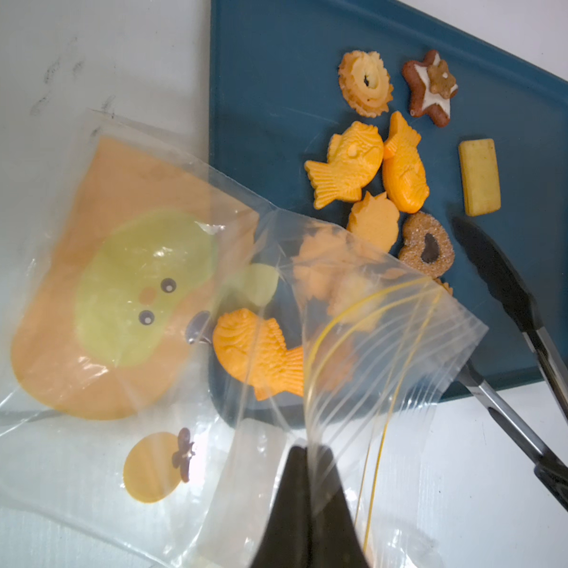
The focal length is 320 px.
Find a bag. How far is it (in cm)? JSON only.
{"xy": [132, 314], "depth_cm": 15.6}
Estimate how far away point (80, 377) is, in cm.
15.2
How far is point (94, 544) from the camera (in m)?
0.167
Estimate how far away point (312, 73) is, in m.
0.203
